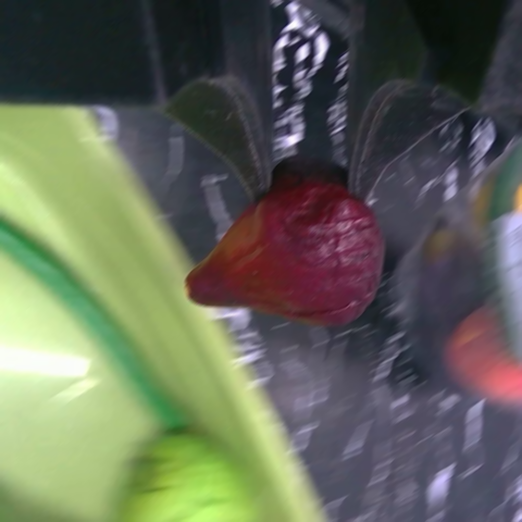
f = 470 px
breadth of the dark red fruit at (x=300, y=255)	5cm
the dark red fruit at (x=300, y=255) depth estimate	12cm
